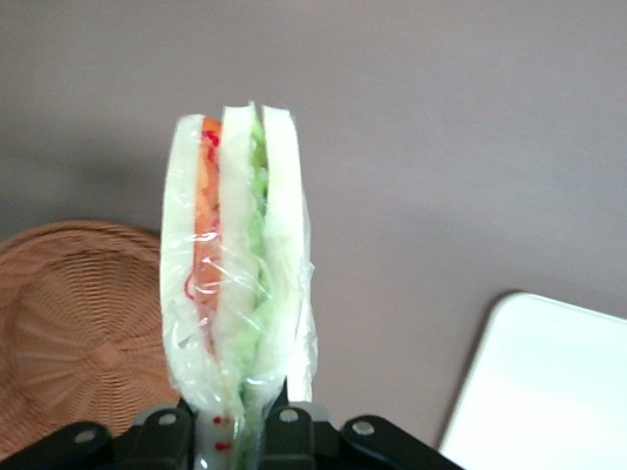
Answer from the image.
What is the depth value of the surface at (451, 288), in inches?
18.7
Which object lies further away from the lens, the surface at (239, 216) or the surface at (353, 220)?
surface at (353, 220)
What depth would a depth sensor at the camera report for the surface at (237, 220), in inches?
5.2
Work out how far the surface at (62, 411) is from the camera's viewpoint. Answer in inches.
19.0
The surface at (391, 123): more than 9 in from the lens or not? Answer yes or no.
Yes
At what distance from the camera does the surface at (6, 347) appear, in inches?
18.3
